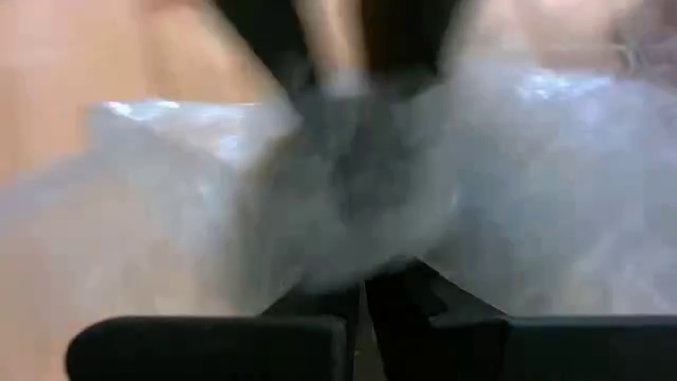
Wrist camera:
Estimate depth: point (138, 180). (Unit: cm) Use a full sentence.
In this image, the depth of point (138, 180) is roughly 16.2 centimeters.
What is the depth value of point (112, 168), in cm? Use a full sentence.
The distance between the camera and point (112, 168) comes out to 16.2 centimeters.
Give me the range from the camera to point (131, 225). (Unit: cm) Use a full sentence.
The picture puts point (131, 225) at a depth of 15.5 centimeters.
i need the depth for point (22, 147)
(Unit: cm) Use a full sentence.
Point (22, 147) is at a depth of 16.4 centimeters.
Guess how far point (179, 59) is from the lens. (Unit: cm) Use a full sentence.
From where the picture was taken, point (179, 59) is about 17.2 centimeters away.
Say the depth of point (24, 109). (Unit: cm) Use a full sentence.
Point (24, 109) has a depth from the camera of 16.4 centimeters.
